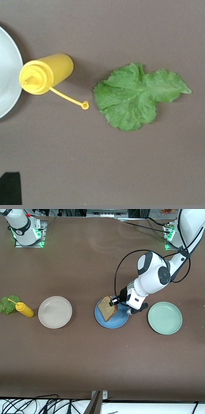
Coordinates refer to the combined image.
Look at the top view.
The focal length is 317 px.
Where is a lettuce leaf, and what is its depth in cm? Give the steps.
Pixel: (137, 95)
Edge pixels: (104, 117), (167, 70)
Span in pixels = sqrt((167 - 104)^2 + (117 - 70)^2) = 79 px
Physical span: about 14.1 cm
Distance from the camera = focal length * physical span / span in pixels = 317 * 14.1 / 79 = 56.6 cm
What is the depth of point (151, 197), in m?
0.600
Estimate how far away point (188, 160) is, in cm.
58.7
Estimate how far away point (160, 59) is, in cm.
56.3
